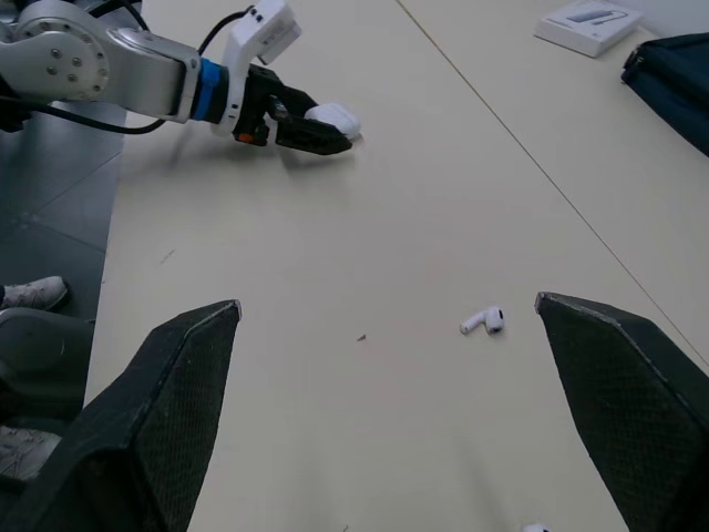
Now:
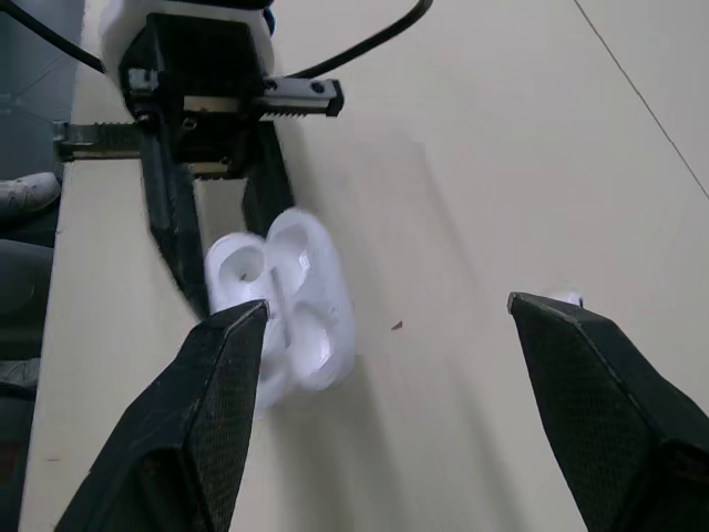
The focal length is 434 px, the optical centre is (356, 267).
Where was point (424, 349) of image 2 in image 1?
[383, 353]
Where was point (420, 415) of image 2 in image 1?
[381, 399]
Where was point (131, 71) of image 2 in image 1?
moved
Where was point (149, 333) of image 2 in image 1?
hidden
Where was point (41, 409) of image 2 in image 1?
hidden
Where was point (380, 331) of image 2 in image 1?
[348, 342]
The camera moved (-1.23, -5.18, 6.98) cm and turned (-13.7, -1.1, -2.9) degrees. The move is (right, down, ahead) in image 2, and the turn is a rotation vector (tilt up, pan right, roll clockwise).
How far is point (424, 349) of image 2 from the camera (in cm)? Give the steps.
Match in image 1: (383, 353)
Lens distortion: small
Corrected for the turn = (383, 353) rotated by (13.7, 1.1, 2.9) degrees = (389, 250)
Parallax in y = 250 - 349 = -99 px
Pixels from centre = 250 - 267 = -17 px
Depth = (focal length * move down - pixels from centre * move ahead) / parallax = (434 * (-5.18) - (-17) * 6.98) / (-99) = (-2248.12 - (-118.66)) / (-99) = -2129.46 / (-99) = 21.5 cm
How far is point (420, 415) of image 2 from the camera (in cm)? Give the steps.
Match in image 1: (381, 399)
Lens distortion: small
Corrected for the turn = (381, 399) rotated by (13.7, 1.1, 2.9) degrees = (384, 293)
Parallax in y = 293 - 415 = -122 px
Pixels from centre = 293 - 267 = 26 px
Depth = (focal length * move down - pixels from centre * move ahead) / parallax = (434 * (-5.18) - 26 * 6.98) / (-122) = (-2248.12 - 181.48) / (-122) = -2429.6 / (-122) = 19.9 cm
